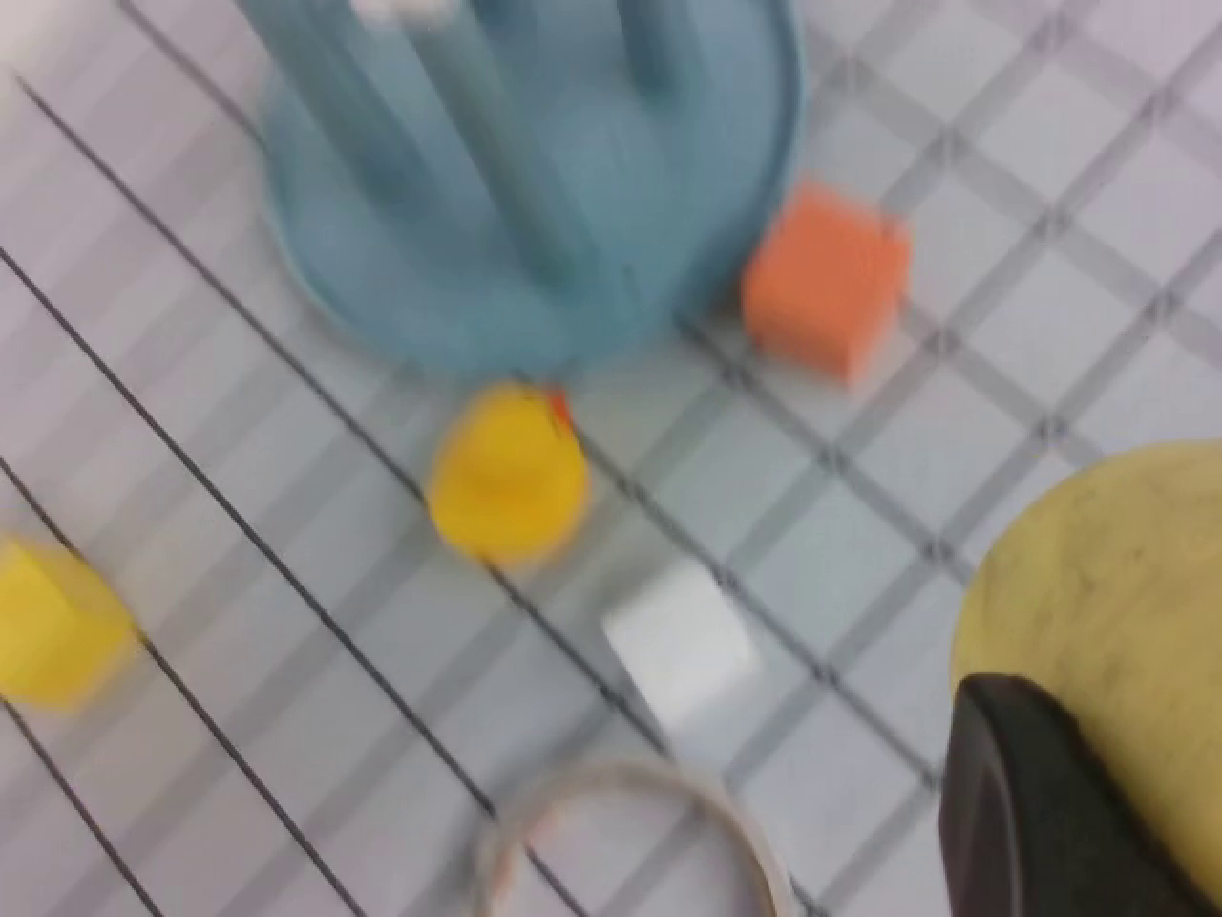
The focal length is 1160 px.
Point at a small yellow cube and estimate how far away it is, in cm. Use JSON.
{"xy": [60, 619], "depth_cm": 35.5}
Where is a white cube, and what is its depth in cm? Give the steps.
Position in the image: (682, 642)
Opposite edges: (631, 678), (736, 608)
Size in the image = √((736 - 631)² + (678 - 608)²) = 126 px
Real size ≈ 3.5 cm
Distance = focal length × real size / size in the image = 1160 × 3.5 / 126 = 32.2 cm
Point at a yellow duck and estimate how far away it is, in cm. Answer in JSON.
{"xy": [506, 478], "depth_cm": 34.8}
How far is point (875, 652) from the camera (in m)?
0.341
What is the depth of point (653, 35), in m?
0.381
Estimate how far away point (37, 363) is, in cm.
42.6
